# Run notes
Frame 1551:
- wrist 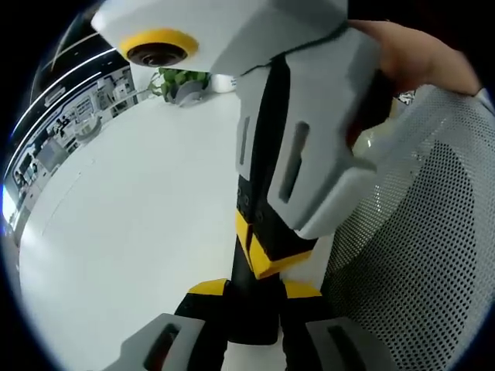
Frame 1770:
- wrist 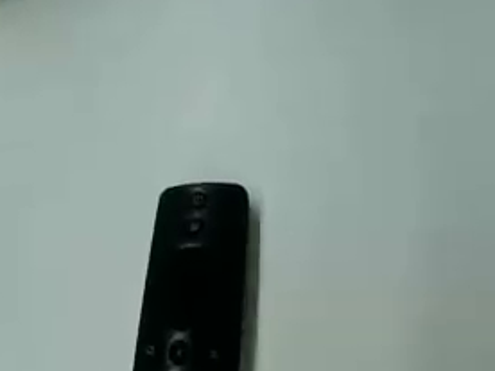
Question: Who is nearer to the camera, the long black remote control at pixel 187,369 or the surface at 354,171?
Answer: The long black remote control at pixel 187,369.

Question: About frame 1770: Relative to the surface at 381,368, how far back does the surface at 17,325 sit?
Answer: Roughly 0.031 meters.

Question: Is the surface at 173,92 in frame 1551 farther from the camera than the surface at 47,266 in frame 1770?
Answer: Yes.

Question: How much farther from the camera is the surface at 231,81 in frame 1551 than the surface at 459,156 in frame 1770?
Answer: 0.334 meters.

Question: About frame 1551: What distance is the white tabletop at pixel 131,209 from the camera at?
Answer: Roughly 0.174 meters.

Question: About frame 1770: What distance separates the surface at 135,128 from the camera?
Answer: Roughly 0.195 meters.

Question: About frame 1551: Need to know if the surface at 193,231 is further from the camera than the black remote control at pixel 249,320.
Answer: Yes.

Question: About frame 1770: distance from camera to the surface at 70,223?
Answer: Roughly 0.172 meters.

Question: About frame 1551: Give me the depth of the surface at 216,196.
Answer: Roughly 0.186 meters.

